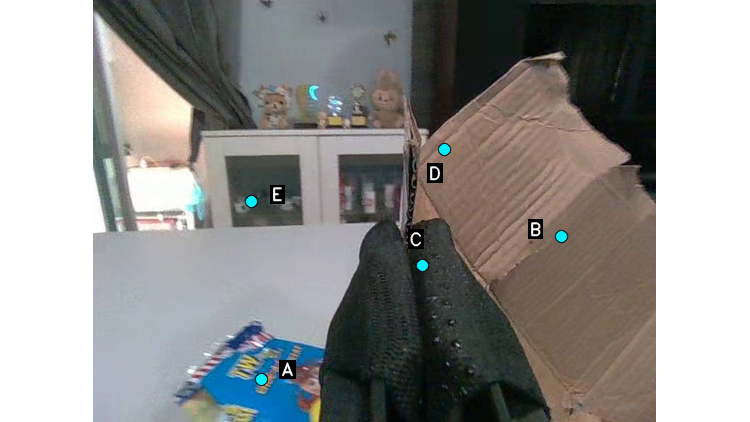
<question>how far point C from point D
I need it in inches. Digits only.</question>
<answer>3.5</answer>
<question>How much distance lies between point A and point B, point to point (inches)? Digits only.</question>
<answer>8.7</answer>
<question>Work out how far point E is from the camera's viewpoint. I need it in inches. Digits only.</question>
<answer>43.9</answer>
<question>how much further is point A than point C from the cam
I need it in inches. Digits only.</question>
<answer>7.2</answer>
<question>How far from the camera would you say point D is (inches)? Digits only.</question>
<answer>6.0</answer>
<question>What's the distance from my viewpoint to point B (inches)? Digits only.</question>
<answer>6.2</answer>
